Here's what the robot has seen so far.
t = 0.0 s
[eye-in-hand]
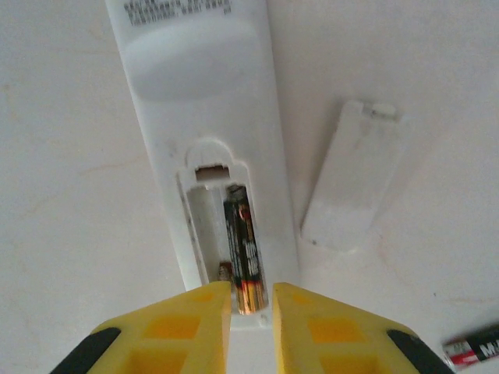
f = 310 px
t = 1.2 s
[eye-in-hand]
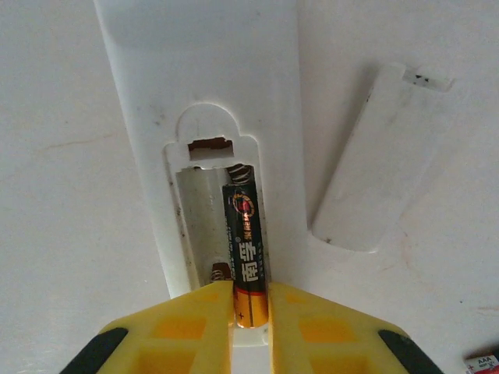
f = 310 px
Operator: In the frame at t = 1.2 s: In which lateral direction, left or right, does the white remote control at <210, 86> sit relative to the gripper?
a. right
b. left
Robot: b.
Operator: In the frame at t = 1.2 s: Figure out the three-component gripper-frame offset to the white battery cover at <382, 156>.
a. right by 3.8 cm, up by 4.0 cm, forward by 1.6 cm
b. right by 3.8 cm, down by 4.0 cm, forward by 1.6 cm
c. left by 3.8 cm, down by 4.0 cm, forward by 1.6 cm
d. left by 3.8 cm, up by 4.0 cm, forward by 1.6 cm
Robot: a.
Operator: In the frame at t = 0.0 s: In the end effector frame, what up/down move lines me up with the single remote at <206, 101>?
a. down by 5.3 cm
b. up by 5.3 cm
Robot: b.
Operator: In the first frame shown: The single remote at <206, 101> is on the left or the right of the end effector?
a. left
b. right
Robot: a.
